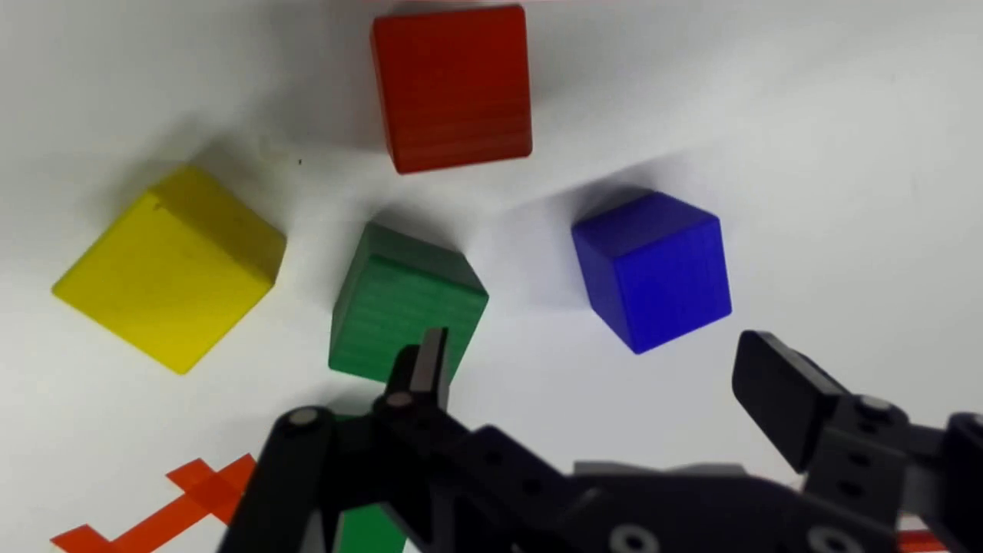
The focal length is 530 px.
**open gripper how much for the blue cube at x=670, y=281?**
approximately 2.6 inches

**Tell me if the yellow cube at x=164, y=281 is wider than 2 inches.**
yes

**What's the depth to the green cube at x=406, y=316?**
approximately 7.9 inches

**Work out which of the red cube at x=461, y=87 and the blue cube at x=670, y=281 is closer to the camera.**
the red cube

